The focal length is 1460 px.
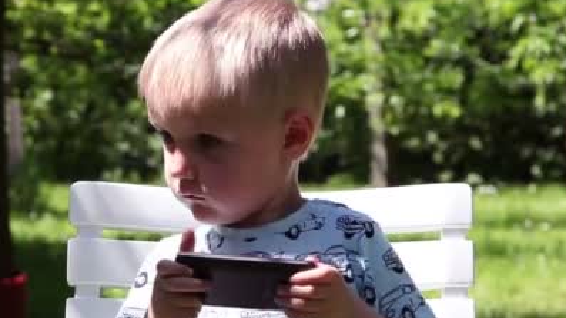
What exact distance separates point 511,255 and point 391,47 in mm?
7070

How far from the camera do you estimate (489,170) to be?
21.1 meters

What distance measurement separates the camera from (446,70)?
1689cm

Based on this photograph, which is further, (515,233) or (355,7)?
(355,7)

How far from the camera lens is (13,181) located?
42.9 ft

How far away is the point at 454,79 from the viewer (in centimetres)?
1618

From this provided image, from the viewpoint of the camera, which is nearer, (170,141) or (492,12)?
(170,141)

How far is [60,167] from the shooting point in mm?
20521

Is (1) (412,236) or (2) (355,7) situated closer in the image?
(1) (412,236)

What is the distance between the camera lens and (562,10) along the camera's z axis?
30.2 feet

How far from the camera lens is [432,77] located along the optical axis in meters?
16.0

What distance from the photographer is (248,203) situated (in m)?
2.05

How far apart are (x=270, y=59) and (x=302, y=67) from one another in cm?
6

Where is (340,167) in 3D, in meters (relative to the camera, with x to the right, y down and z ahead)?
(0.87, 0.13, 22.12)

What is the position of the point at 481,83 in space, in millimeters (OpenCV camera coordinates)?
(2358, -899, 17355)

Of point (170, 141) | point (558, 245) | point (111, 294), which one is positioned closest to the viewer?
point (170, 141)

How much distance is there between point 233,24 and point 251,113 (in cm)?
13

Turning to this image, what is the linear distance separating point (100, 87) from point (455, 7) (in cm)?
838

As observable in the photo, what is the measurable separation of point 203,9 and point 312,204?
0.33 metres

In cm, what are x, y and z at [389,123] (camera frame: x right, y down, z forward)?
(120, -40, 1643)

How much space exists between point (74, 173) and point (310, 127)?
748 inches

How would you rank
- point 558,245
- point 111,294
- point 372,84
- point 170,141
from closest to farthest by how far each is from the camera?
point 170,141 < point 111,294 < point 558,245 < point 372,84

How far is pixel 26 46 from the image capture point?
272 inches
